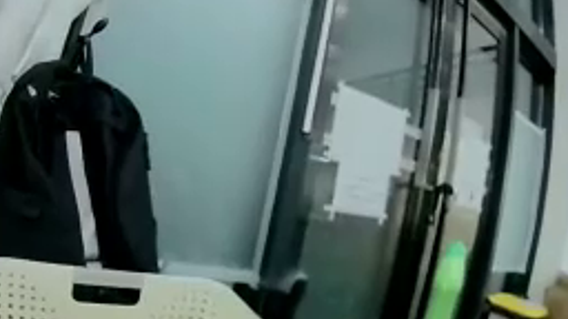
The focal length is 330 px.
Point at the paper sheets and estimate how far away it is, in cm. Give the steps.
Position in the image: (376, 151)
Edge pixels: (354, 215), (371, 96)
Span in pixels = sqrt((371 - 354)**2 + (215 - 96)**2) = 120 px
Actual span ~ 55.2 cm
Depth = focal length * actual span / span in pixels = 330 * 55.2 / 120 = 151.8 cm
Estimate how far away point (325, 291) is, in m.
1.434
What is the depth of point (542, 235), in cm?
240.1
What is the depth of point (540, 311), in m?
1.903
